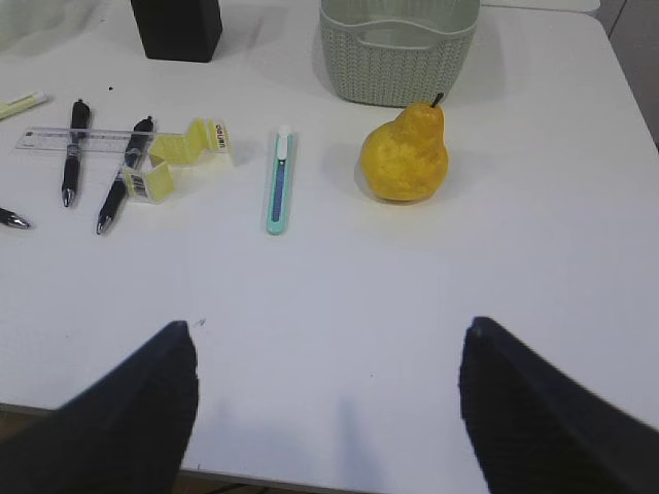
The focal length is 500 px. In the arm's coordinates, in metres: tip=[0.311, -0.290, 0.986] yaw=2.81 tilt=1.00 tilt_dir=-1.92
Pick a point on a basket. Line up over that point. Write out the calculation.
Basket: at (396, 53)
Going straight down, the gripper lands at: (314, 469)
Gap right in the image ≈ 0.076 m
Gap up in the image ≈ 0.341 m
Image right, in the arm's axes = (cos(yaw), sin(yaw)) = (cos(2.81), sin(2.81)) = (-0.946, 0.326)
Image up, in the arm's axes = (-sin(yaw), cos(yaw)) = (-0.326, -0.946)
Move = gap right × image right + gap up × image up = 0.076 × (-0.946, 0.326) + 0.341 × (-0.326, -0.946) = (-0.183, -0.298) m
New position = tip + move = (0.311, -0.290) + (-0.183, -0.298) = (0.128, -0.588) m
Distance to move = √((-0.183)² + (-0.298)²) = 0.350 m
Lined up before moving (within 0.02 m)? 0.350 ≥ 0.02, so no
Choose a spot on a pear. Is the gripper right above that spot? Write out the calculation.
Pear: at (404, 156)
Going straight down, the gripper lands at: (314, 469)
Gap right in the image ≈ 0.072 m
Gap up in the image ≈ 0.221 m
Image right, in the arm's axes = (cos(yaw), sin(yaw)) = (cos(2.81), sin(2.81)) = (-0.946, 0.326)
Image up, in the arm's axes = (-sin(yaw), cos(yaw)) = (-0.326, -0.946)
Move = gap right × image right + gap up × image up = 0.072 × (-0.946, 0.326) + 0.221 × (-0.326, -0.946) = (-0.140, -0.186) m
New position = tip + move = (0.311, -0.290) + (-0.140, -0.186) = (0.171, -0.476) m
Distance to move = √((-0.140)² + (-0.186)²) = 0.233 m
Lined up (within 0.02 m)? 0.233 ≥ 0.02, so no
